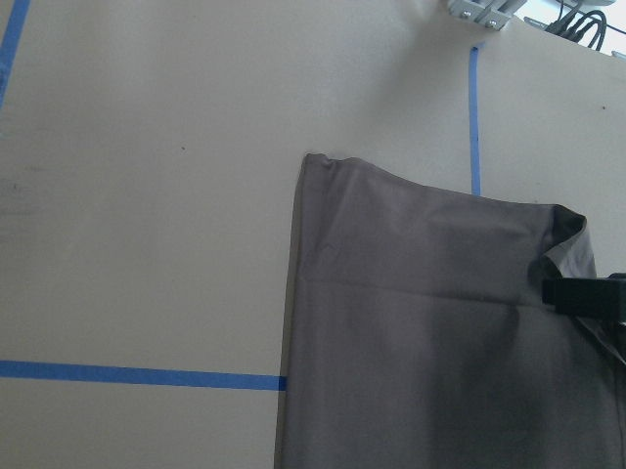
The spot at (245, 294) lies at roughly 34 cm from the camera.
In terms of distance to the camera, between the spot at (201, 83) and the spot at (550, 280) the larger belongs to the spot at (550, 280).
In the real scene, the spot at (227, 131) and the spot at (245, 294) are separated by 13 cm, point to point.
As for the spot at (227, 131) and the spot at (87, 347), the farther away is the spot at (227, 131).
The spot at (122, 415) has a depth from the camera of 29 cm.
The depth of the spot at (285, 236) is 36 cm.
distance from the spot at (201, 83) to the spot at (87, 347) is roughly 21 cm
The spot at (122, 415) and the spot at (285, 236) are 17 cm apart.
